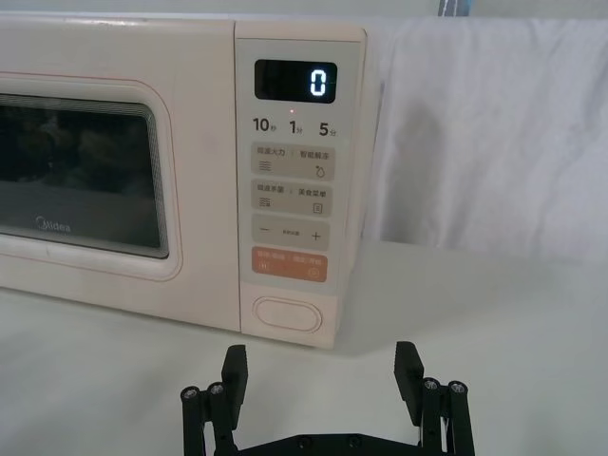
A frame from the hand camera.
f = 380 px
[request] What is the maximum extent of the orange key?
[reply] 5.9 cm.
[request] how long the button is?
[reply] 5.7 cm.
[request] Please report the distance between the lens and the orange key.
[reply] 28.5 cm.
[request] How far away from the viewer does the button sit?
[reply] 30.4 cm.
